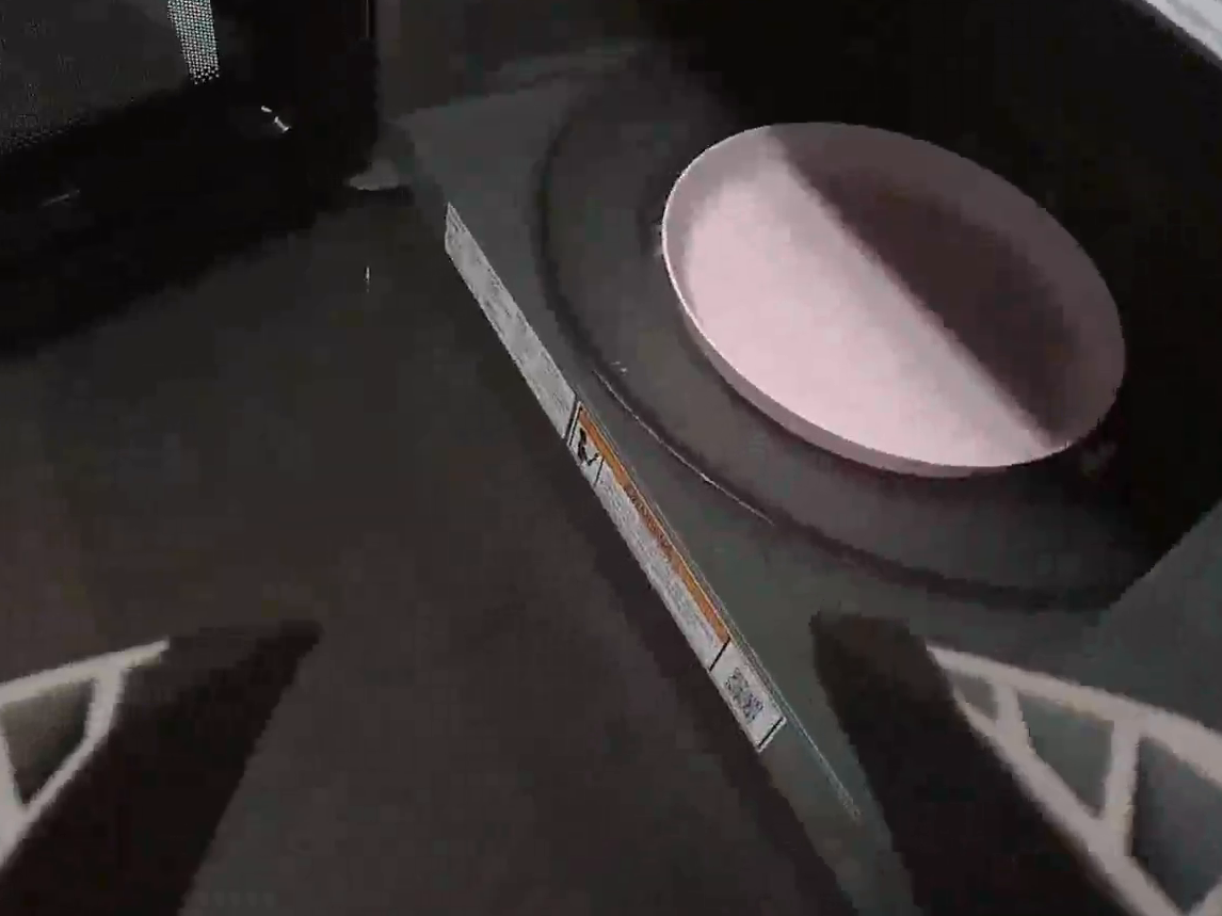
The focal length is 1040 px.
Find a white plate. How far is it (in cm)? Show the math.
Pixel: (885, 293)
Endpoints: (672, 191), (1107, 409)
Apparent span = √((1107 - 672)² + (409 - 191)²) = 487 px
Real span ≈ 18.3 cm
Distance from the camera = focal length · real span / apparent span = 1040 · 18.3 / 487 = 39.1 cm
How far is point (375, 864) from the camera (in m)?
0.306
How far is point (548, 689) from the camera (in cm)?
35.0
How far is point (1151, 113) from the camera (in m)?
0.494
